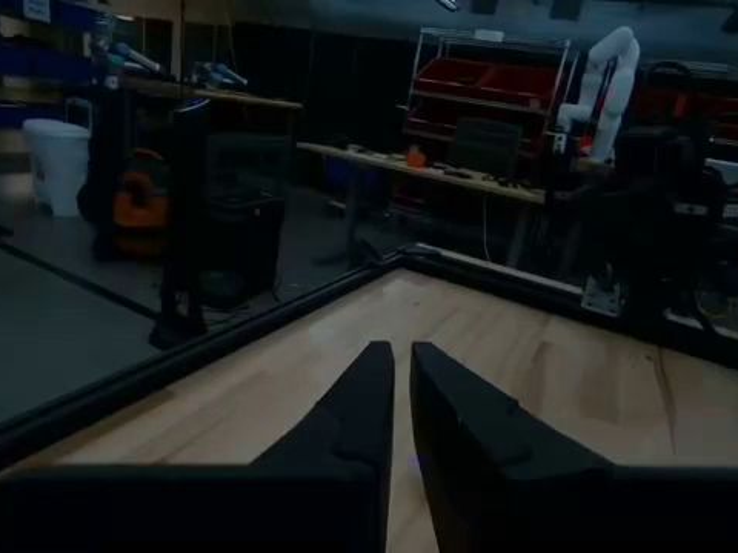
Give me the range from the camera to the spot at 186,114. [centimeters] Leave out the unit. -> 185.1
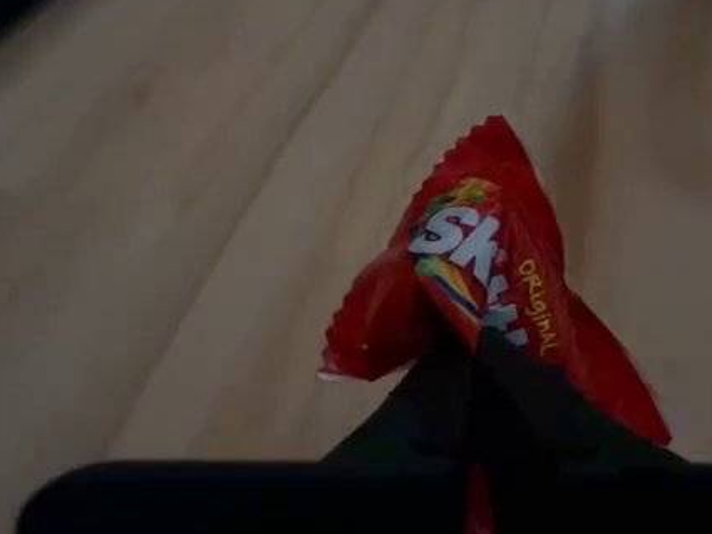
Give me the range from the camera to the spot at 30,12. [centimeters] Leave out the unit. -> 25.9
